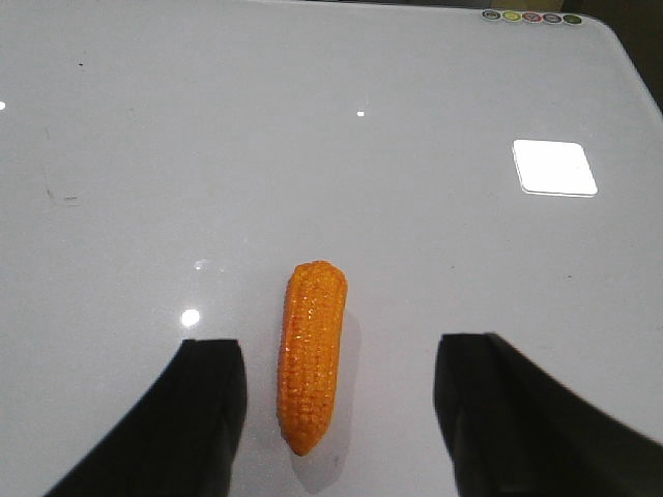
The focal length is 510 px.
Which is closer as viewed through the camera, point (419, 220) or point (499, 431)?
point (499, 431)

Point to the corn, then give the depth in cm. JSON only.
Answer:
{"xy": [312, 353], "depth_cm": 34.2}

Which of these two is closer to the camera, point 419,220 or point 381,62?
point 419,220

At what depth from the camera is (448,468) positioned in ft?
1.117

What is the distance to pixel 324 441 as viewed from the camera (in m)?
0.347

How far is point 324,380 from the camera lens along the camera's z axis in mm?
335

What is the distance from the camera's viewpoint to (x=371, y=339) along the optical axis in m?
0.397

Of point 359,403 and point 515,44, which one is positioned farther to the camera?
point 515,44

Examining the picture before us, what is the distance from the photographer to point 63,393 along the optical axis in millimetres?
358

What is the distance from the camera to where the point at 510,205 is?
49.7 centimetres

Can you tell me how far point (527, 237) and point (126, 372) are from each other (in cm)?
35.8

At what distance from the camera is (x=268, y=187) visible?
1.628ft

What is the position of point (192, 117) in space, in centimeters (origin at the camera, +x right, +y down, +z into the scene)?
(-14.8, -13.0, 55.9)

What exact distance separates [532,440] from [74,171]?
50.6cm

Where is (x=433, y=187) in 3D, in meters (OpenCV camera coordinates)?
(0.105, -0.048, 0.508)

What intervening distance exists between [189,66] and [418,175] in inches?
12.31

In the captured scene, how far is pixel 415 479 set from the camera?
0.335 meters

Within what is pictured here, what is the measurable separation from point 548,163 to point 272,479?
1.350 ft
